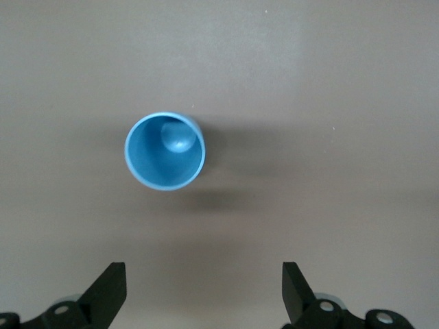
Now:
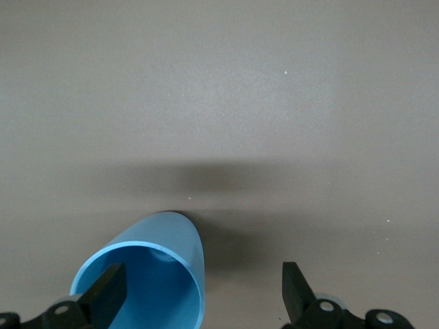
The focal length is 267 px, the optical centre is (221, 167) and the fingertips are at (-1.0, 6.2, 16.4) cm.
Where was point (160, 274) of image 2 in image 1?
[172, 159]
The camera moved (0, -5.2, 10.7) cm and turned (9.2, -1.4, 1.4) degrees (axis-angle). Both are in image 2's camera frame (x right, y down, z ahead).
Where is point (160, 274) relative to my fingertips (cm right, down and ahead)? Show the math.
Match in image 1: (172, 159)
Lens distortion: small
Corrected for the turn = (172, 159) rotated by (-9.2, 1.4, -1.4) degrees = (179, 203)
Shift in y = 203 - 274 = -71 px
Pixels from centre = 203 - 167 = 36 px
Depth = (focal length * move down - pixels from centre * move ahead) / shift = (267 * (-5.2) - 36 * 10.7) / (-71) = (-1388.4 - 385.2) / (-71) = -1773.6 / (-71) = 25.0 cm
Right of the camera: about -5.8 cm
Down from the camera: about 10.2 cm
Offset = (right, down, depth) - fingertips = (-5.8, 10.2, 25.0) - (-1.0, 6.2, 16.4) = (-4.8, 4.0, 8.6) cm
Would the fingertips close on that exact spot? no
